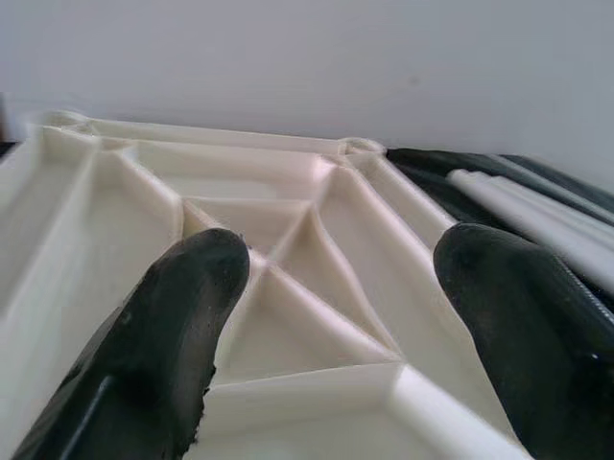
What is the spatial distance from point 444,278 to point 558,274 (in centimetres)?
3.1

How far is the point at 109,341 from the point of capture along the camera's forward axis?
5.7cm

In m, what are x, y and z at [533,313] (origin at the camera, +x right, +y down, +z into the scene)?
(0.039, 0.015, 0.065)

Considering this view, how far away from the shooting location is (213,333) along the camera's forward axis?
80mm

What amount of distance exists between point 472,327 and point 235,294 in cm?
5.6

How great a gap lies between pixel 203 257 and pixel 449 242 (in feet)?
0.20

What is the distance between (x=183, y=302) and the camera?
0.217 ft

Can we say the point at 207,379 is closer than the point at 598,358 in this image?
No

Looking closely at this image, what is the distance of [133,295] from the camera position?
6.5cm

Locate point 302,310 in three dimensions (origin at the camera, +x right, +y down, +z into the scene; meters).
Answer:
(-0.004, 0.052, 0.248)

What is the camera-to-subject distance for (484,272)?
0.08 meters

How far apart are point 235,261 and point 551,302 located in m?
0.07

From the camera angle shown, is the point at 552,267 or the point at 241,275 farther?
the point at 241,275

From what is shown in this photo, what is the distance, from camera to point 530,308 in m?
0.07

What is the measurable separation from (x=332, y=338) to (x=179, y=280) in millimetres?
180

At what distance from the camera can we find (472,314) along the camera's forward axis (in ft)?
0.28

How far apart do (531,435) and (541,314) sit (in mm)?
21

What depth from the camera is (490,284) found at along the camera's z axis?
0.08m

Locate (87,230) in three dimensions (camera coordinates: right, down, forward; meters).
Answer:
(-0.158, 0.001, 0.273)

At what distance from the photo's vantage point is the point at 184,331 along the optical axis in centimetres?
6.3

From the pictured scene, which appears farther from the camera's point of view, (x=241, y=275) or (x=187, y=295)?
(x=241, y=275)
